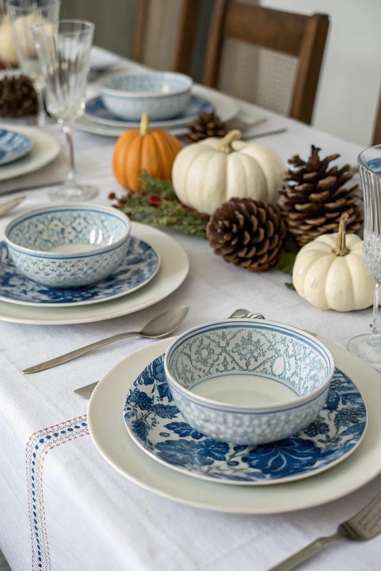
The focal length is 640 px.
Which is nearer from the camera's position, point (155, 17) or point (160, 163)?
point (160, 163)

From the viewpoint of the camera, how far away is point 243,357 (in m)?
0.52

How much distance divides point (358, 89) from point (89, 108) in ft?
5.08

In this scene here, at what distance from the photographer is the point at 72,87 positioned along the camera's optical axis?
3.24ft

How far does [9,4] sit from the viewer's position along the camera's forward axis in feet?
4.27

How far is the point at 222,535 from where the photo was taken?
0.40 metres

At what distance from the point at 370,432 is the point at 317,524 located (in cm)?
8

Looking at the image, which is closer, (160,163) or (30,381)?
(30,381)

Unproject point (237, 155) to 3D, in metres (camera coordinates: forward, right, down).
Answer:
(0.84, 0.06, -0.17)

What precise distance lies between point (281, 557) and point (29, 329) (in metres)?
0.36

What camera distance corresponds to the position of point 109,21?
11.1 feet

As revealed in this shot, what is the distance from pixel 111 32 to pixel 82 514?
133 inches

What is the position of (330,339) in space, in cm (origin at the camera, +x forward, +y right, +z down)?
(63, 14, 5)

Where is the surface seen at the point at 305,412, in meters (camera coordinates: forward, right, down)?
(0.42, 0.07, 0.08)

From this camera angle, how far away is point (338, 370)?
51 centimetres

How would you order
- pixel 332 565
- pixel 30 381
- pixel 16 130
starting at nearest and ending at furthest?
pixel 332 565
pixel 30 381
pixel 16 130

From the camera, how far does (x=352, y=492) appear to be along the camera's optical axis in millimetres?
419

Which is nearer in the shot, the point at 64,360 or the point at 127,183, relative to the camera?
the point at 64,360

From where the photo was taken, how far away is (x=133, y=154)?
965 millimetres

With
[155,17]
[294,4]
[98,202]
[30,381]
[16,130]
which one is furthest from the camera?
[294,4]

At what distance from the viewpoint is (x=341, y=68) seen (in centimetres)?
256
